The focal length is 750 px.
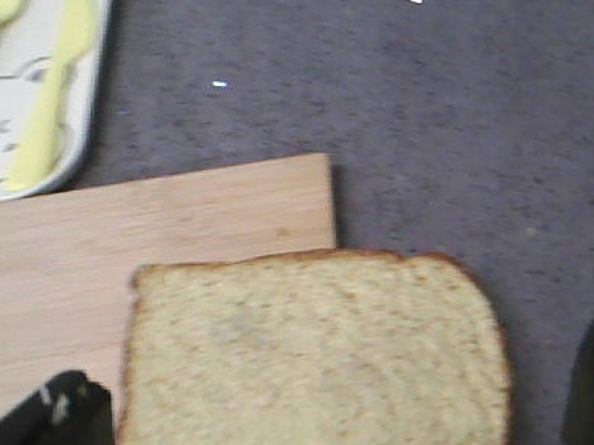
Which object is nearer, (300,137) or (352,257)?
(352,257)

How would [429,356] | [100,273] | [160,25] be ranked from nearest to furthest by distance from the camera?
[429,356] → [100,273] → [160,25]

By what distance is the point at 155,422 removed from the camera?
284mm

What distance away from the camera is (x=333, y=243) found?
1.088 feet

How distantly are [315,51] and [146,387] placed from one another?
21.3cm

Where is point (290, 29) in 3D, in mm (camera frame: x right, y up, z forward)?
(-3, 110, 432)

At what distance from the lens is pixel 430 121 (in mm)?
378

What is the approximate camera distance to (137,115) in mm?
411

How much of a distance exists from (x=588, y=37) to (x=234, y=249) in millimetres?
220

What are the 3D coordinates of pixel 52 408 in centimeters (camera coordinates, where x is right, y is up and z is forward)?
(-3.2, -2.4, 10.0)

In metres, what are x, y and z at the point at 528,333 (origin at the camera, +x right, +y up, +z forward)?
(0.095, -0.046, 0.309)

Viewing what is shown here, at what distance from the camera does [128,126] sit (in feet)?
1.336

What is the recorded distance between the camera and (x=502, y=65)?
39.2 cm

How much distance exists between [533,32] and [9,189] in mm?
283

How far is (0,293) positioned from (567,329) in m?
0.244

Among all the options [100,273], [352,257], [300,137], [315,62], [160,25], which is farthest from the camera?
[160,25]

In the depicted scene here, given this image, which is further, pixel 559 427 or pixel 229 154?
pixel 229 154

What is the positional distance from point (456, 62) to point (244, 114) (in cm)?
11.6

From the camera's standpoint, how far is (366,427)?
0.877ft

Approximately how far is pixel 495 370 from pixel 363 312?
0.054 metres

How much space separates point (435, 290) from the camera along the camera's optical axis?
29.2 centimetres

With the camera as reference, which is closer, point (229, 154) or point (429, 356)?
point (429, 356)

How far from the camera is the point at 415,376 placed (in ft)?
0.903
